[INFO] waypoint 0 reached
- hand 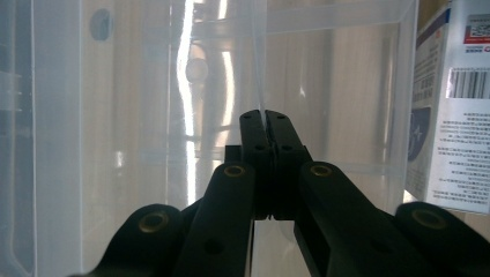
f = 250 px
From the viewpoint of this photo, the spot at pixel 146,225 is 6.0 cm away.
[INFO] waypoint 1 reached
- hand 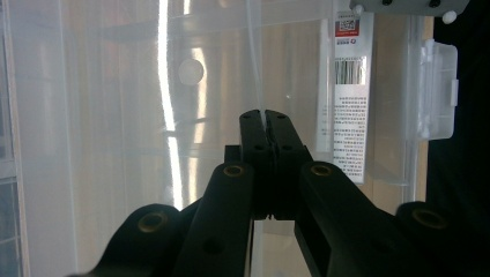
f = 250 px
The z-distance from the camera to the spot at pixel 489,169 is 25.8 cm.
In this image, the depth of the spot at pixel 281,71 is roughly 20.5 cm.
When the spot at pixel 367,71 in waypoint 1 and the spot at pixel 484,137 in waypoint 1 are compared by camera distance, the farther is the spot at pixel 484,137 in waypoint 1.
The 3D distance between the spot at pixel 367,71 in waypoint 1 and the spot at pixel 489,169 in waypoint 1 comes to 20.2 cm.
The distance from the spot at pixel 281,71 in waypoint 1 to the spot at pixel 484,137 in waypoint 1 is 23.5 cm.
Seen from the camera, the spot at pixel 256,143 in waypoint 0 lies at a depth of 9.5 cm.
